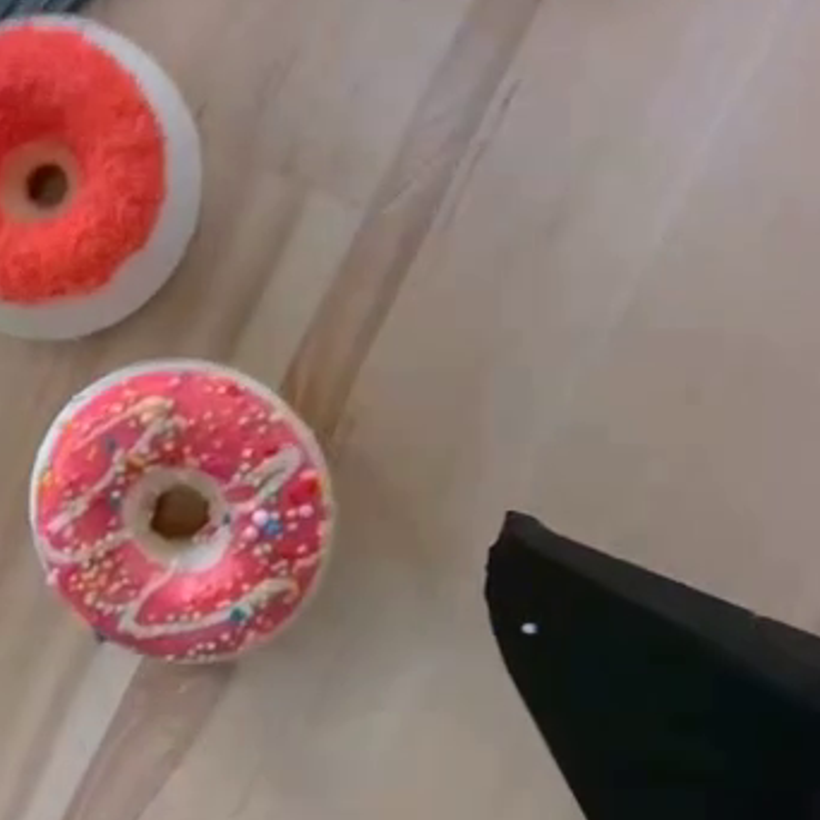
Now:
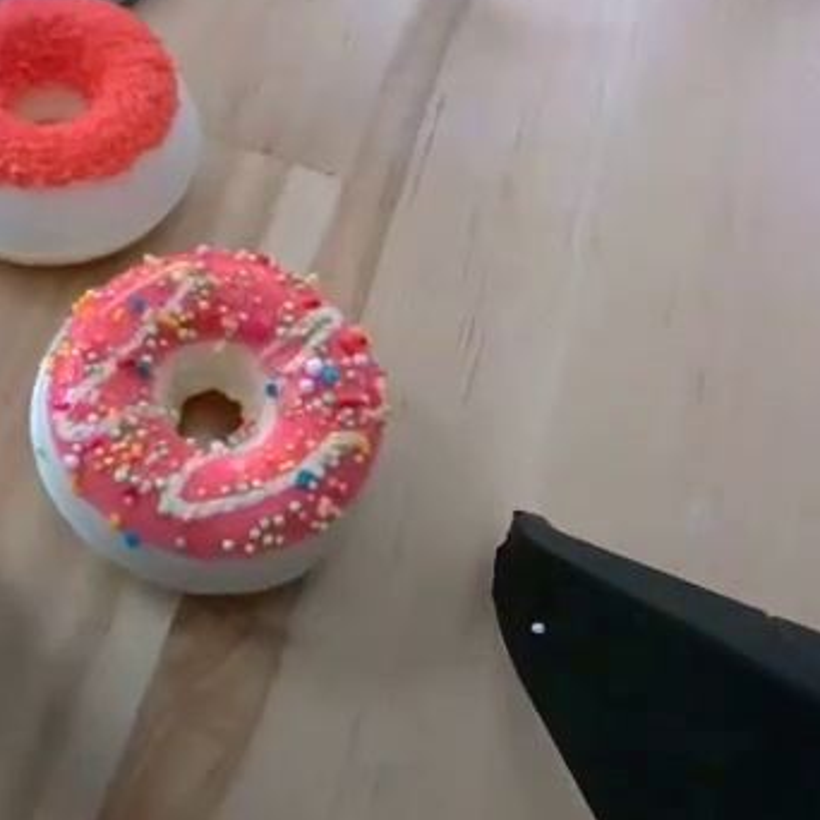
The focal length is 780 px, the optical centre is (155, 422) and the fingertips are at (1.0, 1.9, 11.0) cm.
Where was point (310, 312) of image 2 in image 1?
[266, 460]
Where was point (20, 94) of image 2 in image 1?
[5, 167]
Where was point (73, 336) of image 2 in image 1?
[54, 467]
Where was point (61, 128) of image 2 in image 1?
[40, 243]
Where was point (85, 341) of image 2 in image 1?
[63, 477]
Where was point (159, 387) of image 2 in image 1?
[127, 513]
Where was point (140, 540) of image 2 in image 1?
[106, 640]
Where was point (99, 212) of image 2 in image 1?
[85, 313]
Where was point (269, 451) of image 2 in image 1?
[211, 588]
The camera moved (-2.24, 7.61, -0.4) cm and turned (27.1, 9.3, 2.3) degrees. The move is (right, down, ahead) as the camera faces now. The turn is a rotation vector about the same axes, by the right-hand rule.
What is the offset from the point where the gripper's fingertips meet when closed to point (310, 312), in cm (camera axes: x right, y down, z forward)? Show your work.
Match in image 1: (266, 460)
Lens distortion: small
With the camera's turn undone = (266, 460) rotated by (-27.1, -9.3, -2.3) degrees = (153, 865)
Shift in y = 865 − 312 = 553 px
Pixels from centre = 865 − 422 = 443 px
Depth = (focal length × move down − pixels from centre × move ahead) / shift = (780 × 7.61 − 443 × (-0.4)) / 553 = (5935.8 − (-177.2)) / 553 = 6113 / 553 = 11.1 cm
Right of the camera = (x − centre x) × depth / focal length = (310 − 155) × 11.1 / 780 = 2.2 cm
Down from the camera = (y − centre y) × depth / focal length = (312 − 422) × 11.1 / 780 = -1.6 cm
Offset = (right, down, depth) − fingertips = (2.2, -1.6, 11.1) − (1.0, 1.9, 11.0) = (1.2, -3.5, 0.1) cm
Is that point where the fingertips would close? no
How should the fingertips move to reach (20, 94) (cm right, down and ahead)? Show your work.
Match in image 1: (5, 167)
Lens distortion: small
With the camera's turn undone = (5, 167) rotated by (-27.1, -9.3, -2.3) degrees = (-128, 552)
Shift in y = 552 − 94 = 458 px
Pixels from centre = 552 − 422 = 130 px
Depth = (focal length × move down − pixels from centre × move ahead) / shift = (780 × 7.61 − 130 × (-0.4)) / 458 = (5935.8 − (-52)) / 458 = 5987.8 / 458 = 13.1 cm
Right of the camera = (x − centre x) × depth / focal length = (20 − 155) × 13.1 / 780 = -2.3 cm
Down from the camera = (y − centre y) × depth / focal length = (94 − 422) × 13.1 / 780 = -5.5 cm
Offset = (right, down, depth) − fingertips = (-2.3, -5.5, 13.1) − (1.0, 1.9, 11.0) = (-3.3, -7.4, 2.1) cm
Is that point where the fingertips would close? no
